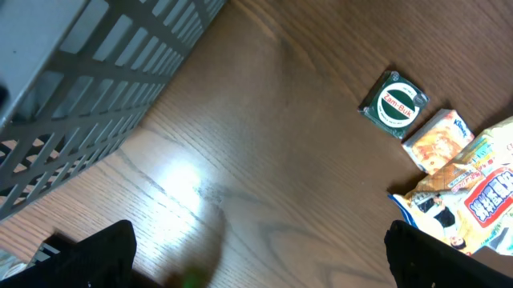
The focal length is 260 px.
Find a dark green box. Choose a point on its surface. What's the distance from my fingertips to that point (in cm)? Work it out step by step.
Where the fingertips would meet: pixel (255, 236), depth ≈ 9.5 cm
Dark green box: pixel (394, 103), depth ≈ 32.7 cm
Forward = object depth - fingertip depth = 32.7 - 9.5 = 23.2 cm
Right of the fingertips ≈ 17.3 cm
Down from the fingertips ≈ -8.6 cm
Distance = sqrt(forward^2 + right^2 + down^2) = sqrt(23.2^2 + 17.3^2 + (-8.6)^2) = 30.2 cm
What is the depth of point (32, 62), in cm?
7.1
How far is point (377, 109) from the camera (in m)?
0.328
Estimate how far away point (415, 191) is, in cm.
34.8
